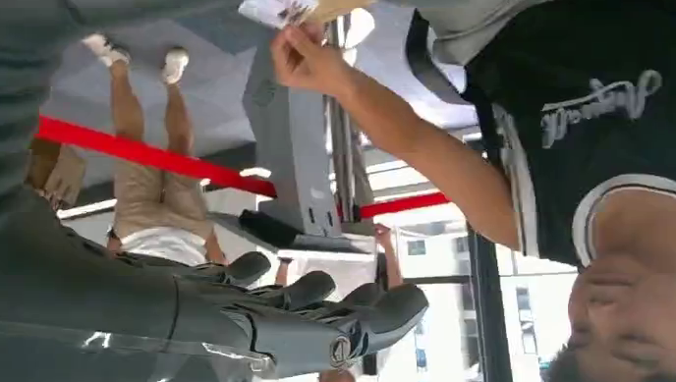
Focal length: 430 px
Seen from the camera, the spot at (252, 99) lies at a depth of 133.7 cm.
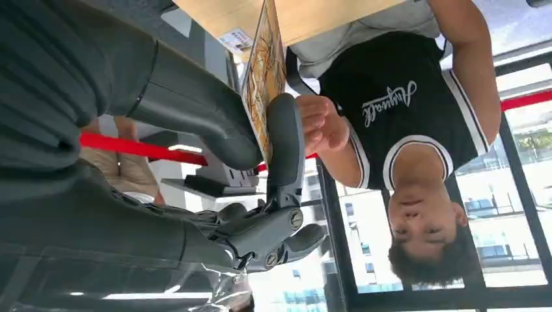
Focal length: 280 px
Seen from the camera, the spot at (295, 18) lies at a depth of 57.5 cm.
